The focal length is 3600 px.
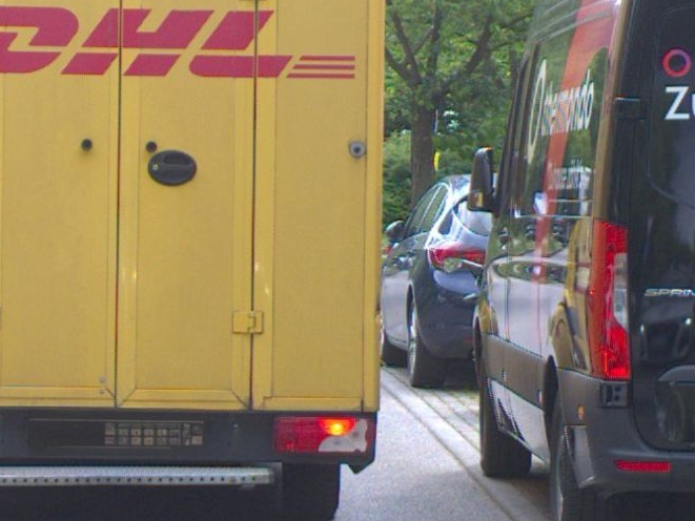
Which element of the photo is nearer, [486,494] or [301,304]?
[301,304]

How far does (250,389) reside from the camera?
13840 mm

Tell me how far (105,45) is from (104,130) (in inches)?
12.7

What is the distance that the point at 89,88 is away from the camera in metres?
13.8

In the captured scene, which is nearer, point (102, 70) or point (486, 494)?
point (102, 70)

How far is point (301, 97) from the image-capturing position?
13804 mm

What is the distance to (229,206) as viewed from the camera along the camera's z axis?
13.8 metres

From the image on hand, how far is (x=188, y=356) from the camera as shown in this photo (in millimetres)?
13820

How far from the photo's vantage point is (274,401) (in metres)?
13.8

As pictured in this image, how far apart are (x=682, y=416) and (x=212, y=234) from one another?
6.75ft

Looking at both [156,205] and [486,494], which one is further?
[486,494]

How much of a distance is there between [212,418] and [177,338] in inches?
13.2

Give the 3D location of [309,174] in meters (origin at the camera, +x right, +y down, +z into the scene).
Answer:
(-0.14, -0.33, 13.82)

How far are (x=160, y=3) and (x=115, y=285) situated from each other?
109cm

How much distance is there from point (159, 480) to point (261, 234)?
193cm

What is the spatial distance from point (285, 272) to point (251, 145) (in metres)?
0.50

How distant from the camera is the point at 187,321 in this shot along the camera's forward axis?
45.4 feet

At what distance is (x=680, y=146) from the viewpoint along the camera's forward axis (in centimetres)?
1299

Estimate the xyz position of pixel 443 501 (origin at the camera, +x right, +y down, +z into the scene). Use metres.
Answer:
(0.46, 1.14, 17.13)

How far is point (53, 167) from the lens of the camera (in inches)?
542

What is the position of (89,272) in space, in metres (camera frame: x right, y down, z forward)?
(-0.99, 0.05, 13.81)
